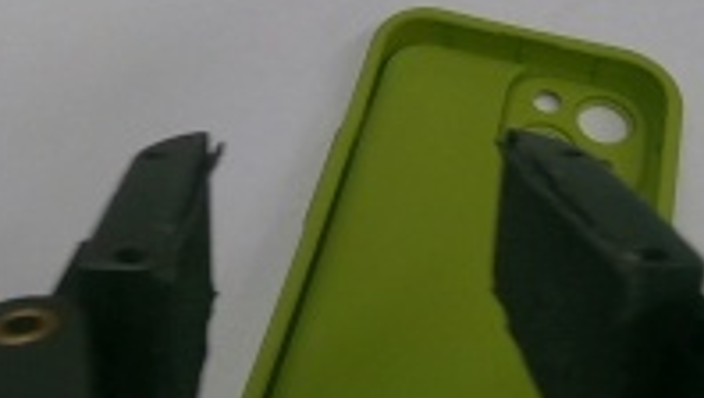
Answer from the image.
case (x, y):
(414, 325)
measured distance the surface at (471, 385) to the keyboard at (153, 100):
Not in this picture
